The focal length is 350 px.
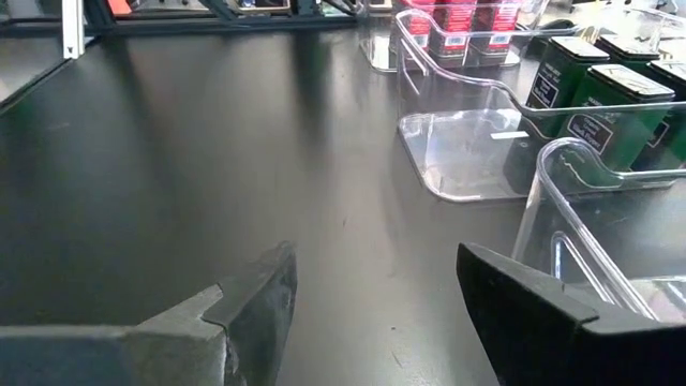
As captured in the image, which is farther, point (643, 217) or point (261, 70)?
point (261, 70)

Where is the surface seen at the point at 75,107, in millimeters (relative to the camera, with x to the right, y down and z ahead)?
(-327, -105, 413)

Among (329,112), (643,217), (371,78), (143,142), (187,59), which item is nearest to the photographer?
(643,217)

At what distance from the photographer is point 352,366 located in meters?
0.186

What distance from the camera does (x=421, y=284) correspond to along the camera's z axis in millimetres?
225

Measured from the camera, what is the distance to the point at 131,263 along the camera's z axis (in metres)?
0.237

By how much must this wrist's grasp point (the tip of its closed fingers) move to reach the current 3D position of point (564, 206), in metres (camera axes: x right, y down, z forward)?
(0.069, -0.014, 0.017)

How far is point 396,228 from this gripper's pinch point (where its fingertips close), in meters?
0.156

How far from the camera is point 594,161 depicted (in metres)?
0.163

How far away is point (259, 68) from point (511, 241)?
422 mm

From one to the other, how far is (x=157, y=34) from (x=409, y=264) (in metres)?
0.658

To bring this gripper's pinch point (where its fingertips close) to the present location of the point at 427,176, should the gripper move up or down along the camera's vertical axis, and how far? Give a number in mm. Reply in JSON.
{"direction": "up", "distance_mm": 35}

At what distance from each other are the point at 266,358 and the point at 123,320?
6.81 inches

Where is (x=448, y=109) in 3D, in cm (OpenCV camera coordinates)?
(7.1, -6.0, 24.5)

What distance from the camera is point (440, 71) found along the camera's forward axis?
22.6 centimetres

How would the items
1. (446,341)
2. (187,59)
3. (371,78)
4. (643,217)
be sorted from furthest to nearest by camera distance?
(187,59)
(371,78)
(643,217)
(446,341)

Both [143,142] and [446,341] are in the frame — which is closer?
[446,341]

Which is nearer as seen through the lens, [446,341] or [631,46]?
[446,341]

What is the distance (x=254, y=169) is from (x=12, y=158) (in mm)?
239

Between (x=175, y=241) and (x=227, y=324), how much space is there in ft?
0.720

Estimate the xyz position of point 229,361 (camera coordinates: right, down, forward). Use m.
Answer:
(-0.021, 0.030, 0.062)

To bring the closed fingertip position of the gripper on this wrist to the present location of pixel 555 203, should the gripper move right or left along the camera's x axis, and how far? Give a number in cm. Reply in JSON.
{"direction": "right", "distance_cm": 6.8}

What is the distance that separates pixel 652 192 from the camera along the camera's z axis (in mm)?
296

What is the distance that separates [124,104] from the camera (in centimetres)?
42.0

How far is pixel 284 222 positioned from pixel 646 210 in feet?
0.955

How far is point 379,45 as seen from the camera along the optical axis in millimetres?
539

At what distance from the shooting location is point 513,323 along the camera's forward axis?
7.7cm
